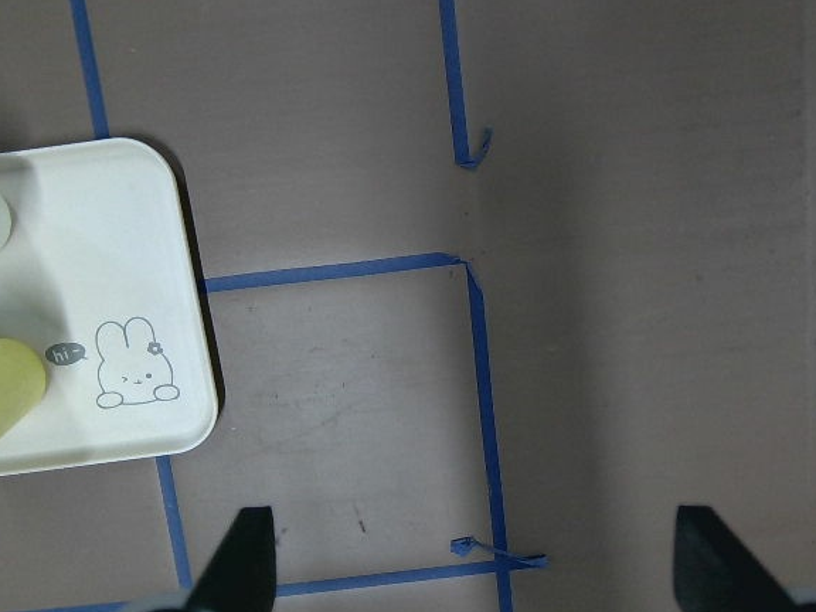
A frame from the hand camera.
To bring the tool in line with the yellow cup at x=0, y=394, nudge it left.
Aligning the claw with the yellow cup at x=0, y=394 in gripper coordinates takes 28.0cm left and 3.9cm down.
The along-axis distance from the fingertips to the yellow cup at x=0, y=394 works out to 23.9cm.
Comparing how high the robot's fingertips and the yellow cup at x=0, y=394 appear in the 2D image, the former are lower.
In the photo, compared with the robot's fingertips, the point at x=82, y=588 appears lower.
